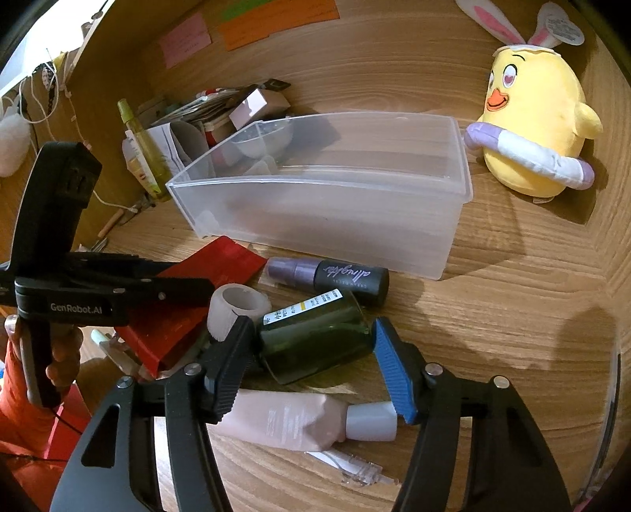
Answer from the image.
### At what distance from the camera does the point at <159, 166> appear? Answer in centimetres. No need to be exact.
35 centimeters

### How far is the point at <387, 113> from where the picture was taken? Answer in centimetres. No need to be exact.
22 centimeters

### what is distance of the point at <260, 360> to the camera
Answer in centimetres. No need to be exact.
11 centimeters

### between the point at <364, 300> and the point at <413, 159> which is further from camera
the point at <413, 159>

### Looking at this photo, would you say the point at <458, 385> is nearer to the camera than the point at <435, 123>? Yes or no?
yes

